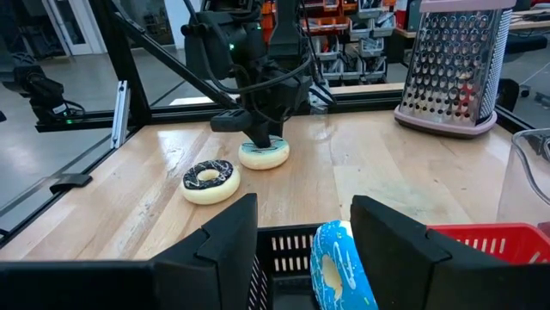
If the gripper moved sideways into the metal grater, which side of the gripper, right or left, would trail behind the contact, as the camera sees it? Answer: left
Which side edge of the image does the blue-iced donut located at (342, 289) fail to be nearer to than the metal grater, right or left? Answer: right
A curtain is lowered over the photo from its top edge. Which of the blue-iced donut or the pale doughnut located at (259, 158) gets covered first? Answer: the pale doughnut
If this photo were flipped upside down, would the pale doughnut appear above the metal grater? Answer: yes
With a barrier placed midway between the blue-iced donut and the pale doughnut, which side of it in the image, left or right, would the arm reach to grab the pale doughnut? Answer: left
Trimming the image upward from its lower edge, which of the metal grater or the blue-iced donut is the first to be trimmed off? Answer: the blue-iced donut
